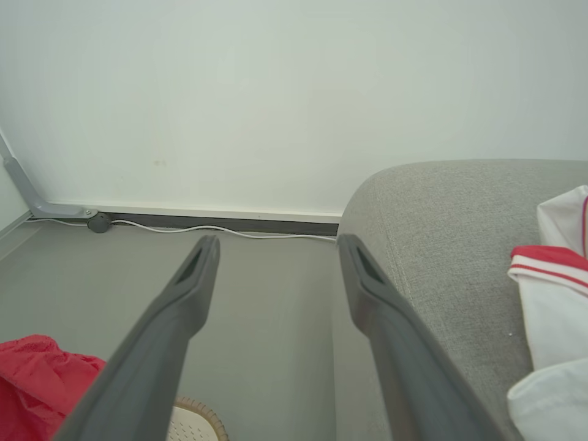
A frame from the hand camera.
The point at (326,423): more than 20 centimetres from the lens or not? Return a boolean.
true
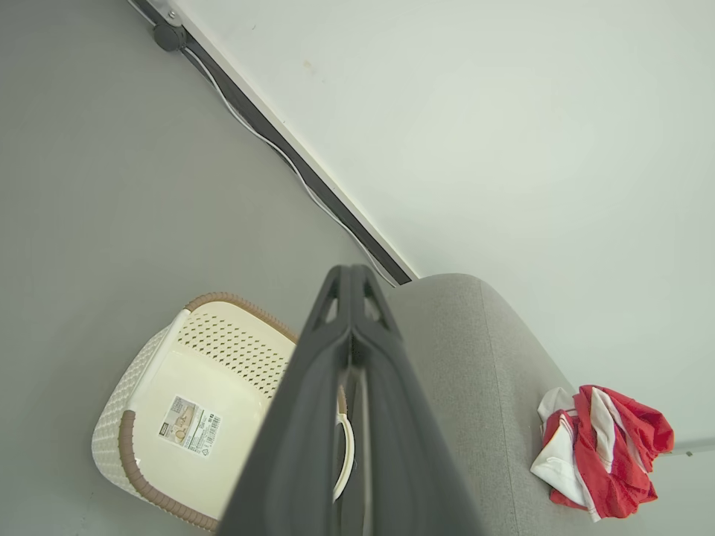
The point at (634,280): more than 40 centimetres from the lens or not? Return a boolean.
true
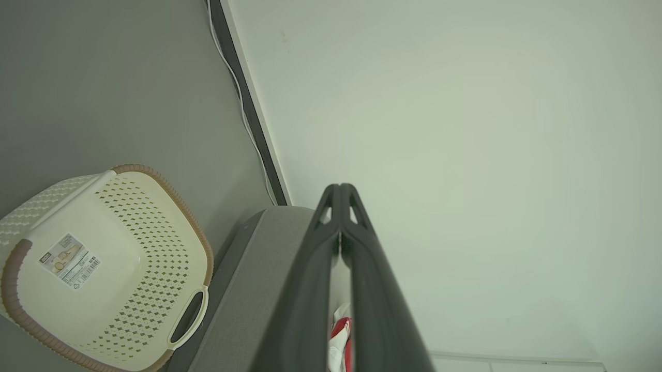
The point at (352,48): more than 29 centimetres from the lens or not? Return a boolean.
true
